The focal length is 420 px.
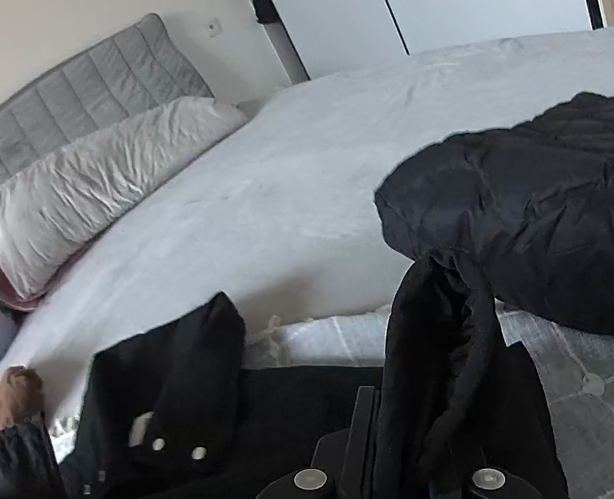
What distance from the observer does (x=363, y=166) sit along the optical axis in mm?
591

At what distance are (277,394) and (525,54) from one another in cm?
81.3

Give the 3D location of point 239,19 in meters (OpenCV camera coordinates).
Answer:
(-0.435, -1.273, 2.069)

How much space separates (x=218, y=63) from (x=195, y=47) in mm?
162

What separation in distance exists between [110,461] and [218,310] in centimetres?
17.0

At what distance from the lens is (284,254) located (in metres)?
0.499

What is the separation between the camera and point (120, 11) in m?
1.624

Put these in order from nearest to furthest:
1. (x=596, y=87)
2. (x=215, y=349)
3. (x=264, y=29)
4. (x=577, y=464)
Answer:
(x=577, y=464) < (x=215, y=349) < (x=596, y=87) < (x=264, y=29)

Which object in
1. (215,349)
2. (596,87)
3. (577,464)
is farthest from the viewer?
(596,87)

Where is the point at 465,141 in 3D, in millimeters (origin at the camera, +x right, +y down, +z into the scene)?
(99, -72, 250)

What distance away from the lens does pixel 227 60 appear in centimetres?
204.8

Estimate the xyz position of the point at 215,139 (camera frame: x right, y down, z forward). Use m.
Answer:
(-0.294, -0.342, 1.266)

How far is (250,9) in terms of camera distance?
2.112 meters

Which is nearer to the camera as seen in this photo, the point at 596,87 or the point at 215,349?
the point at 215,349

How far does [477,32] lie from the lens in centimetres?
151.3

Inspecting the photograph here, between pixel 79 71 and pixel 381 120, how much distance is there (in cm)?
147.8

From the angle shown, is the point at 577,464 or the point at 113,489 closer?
the point at 577,464

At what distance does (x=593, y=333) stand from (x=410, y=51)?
189.7 centimetres

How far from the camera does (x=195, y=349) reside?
13.77 inches

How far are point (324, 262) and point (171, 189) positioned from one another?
0.798 metres

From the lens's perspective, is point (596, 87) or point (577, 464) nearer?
point (577, 464)

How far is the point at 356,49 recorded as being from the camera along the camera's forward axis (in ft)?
6.454

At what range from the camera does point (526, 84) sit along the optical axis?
0.586 metres
